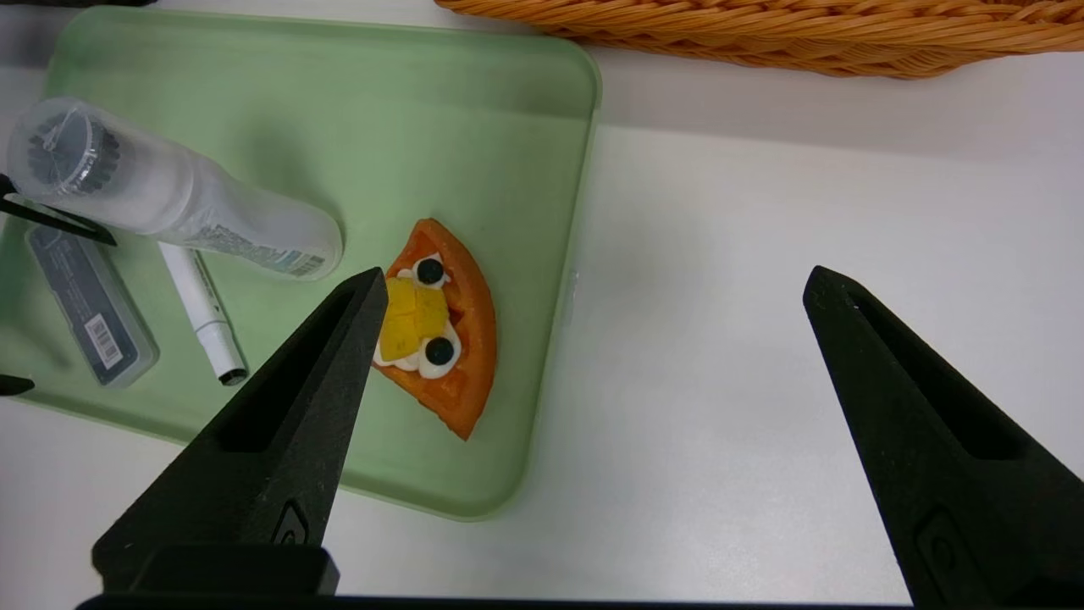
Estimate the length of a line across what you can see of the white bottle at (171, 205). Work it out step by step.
True span ≈ 3.8 cm
Edge pixels: (157, 239), (195, 152)
Span in the image = √((195 - 157)² + (239 - 152)²) = 95 px
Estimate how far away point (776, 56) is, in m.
0.281
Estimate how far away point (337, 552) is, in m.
0.307
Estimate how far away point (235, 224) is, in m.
0.243
